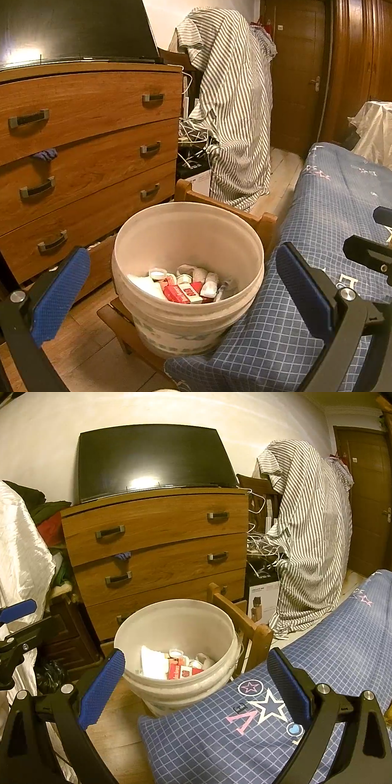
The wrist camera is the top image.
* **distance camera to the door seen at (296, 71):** 217 centimetres
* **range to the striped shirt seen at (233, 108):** 129 centimetres
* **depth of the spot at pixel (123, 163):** 71 centimetres
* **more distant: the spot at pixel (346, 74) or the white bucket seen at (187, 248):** The spot at pixel (346, 74)
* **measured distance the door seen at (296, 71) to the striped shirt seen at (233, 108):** 159 centimetres
